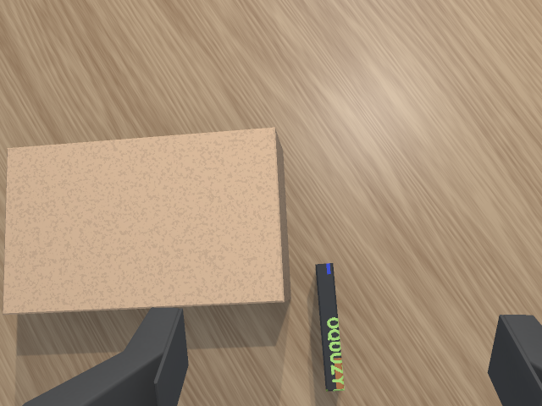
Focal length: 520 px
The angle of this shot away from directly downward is 10 deg.
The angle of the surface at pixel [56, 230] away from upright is 90 deg.
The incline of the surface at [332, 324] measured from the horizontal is 1 deg.
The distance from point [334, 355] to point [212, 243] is 8 cm.
